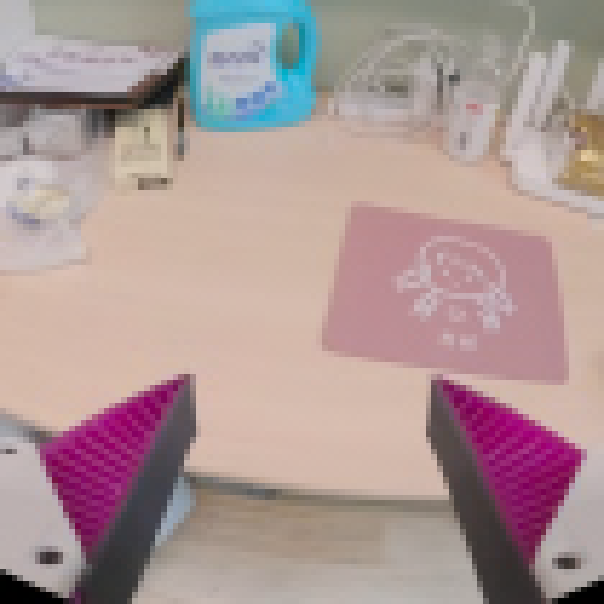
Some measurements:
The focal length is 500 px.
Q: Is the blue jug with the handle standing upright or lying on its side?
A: The blue jug is standing upright.
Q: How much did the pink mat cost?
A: The photo doesn't show the mat's price, so I can't tell.
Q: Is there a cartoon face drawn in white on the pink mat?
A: Yes, there is.
Q: which is nearer, the desk seen at (244, 296) or the surface at (474, 169)
A: the desk seen at (244, 296)
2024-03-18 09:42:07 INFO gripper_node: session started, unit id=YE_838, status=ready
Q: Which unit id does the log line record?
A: YE_838
Q: Tell me how far into the scene the surface at (417, 486) sits, measured from the camera. I need it in millimetres.
A: 413 mm
Q: How far does the camera sit from the surface at (77, 549), in millimetres?
A: 77 mm
